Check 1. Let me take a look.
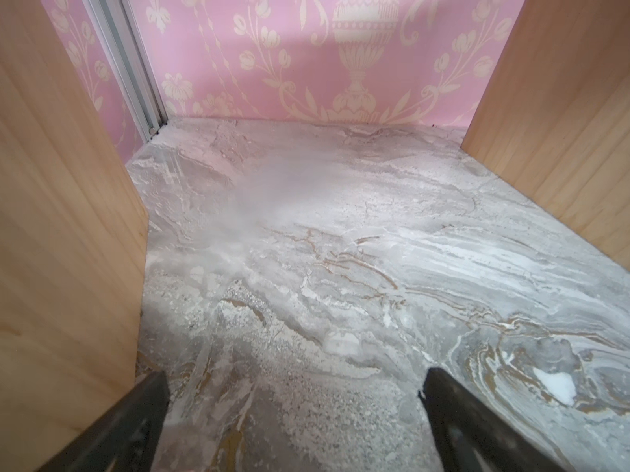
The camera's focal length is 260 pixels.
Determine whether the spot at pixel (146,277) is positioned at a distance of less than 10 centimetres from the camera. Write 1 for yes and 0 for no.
0
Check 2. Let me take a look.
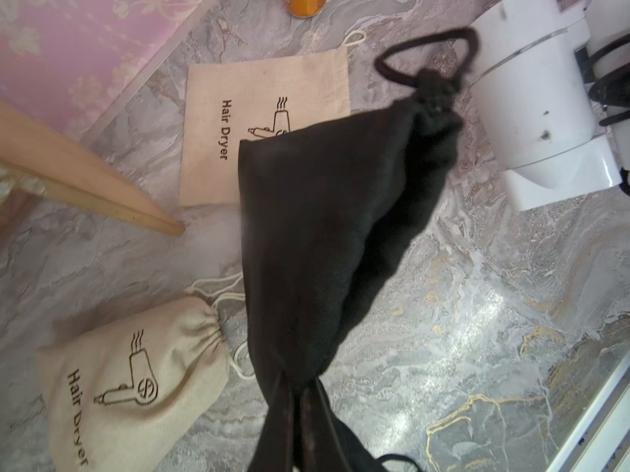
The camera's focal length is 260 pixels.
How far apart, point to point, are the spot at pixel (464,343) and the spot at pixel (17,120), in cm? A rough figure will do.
53 centimetres
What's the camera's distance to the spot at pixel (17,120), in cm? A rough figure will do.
24 centimetres
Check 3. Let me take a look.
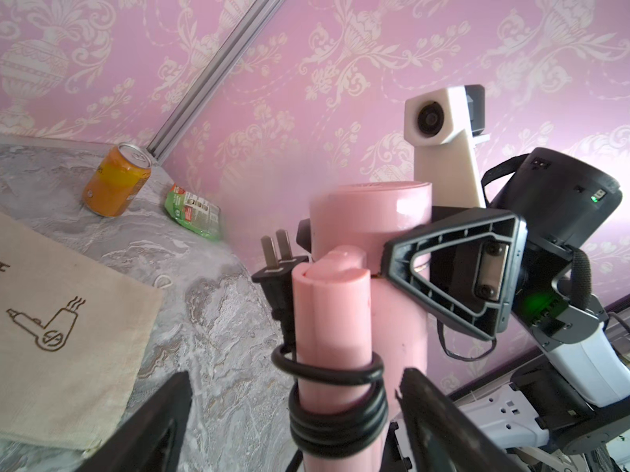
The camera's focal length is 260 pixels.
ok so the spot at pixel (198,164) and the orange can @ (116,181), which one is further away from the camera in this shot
the spot at pixel (198,164)
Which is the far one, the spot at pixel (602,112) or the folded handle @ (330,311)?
the spot at pixel (602,112)
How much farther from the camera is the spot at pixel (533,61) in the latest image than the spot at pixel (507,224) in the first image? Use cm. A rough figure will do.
31 centimetres
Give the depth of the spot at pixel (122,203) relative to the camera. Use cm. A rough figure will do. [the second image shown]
25 centimetres
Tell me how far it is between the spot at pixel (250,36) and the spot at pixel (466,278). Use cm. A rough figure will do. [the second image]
45 centimetres
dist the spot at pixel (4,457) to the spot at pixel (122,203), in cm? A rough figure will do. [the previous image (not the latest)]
39 centimetres
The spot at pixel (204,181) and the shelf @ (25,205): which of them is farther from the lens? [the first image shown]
the spot at pixel (204,181)
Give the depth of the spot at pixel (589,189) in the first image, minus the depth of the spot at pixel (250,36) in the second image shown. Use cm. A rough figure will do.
-16 centimetres
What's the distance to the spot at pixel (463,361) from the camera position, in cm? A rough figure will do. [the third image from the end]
18 centimetres
